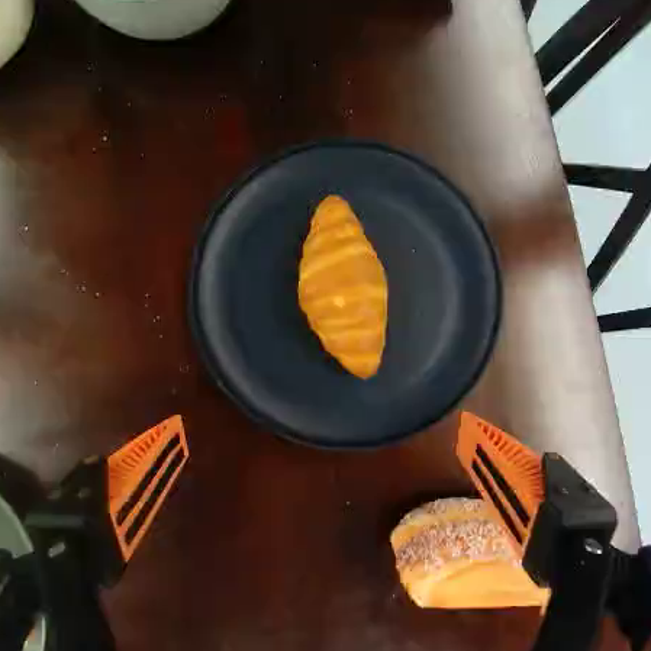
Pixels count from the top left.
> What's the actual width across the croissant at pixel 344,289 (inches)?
2.7 inches.
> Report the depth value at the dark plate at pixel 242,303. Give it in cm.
28.9 centimeters.
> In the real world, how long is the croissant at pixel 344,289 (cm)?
13.2 centimeters.
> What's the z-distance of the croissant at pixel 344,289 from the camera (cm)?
25.1 centimeters.
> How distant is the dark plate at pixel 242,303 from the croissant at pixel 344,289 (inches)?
3.6 inches.
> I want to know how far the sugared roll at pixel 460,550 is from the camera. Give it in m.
0.238 meters.
